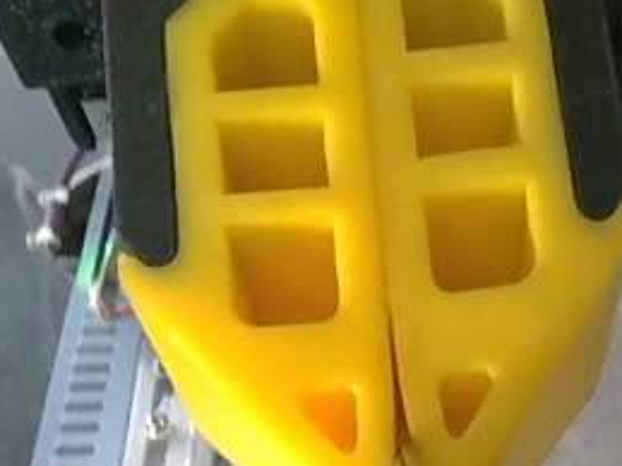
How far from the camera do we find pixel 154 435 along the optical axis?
438 mm

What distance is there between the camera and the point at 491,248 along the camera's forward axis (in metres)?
0.096

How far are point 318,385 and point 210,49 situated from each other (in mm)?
37

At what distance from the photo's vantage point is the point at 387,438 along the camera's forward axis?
0.085 meters

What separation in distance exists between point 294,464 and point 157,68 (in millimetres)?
42

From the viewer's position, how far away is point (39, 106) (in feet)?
1.941

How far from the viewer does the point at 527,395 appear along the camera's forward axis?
8.5 centimetres

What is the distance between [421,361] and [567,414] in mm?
21

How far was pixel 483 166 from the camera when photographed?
0.091 m

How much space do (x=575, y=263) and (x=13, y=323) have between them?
438mm

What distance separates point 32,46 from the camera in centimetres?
13.8

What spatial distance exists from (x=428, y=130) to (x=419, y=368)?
26 mm

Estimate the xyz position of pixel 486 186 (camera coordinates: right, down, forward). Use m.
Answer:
(0.017, -0.005, 0.091)

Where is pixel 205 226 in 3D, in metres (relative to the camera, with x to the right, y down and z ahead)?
(-0.010, 0.000, 0.093)

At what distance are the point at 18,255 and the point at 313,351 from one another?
0.455 meters

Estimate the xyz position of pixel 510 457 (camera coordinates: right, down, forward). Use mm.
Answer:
(19, 21, 86)

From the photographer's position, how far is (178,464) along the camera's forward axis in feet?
1.410

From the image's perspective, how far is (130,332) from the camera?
480mm
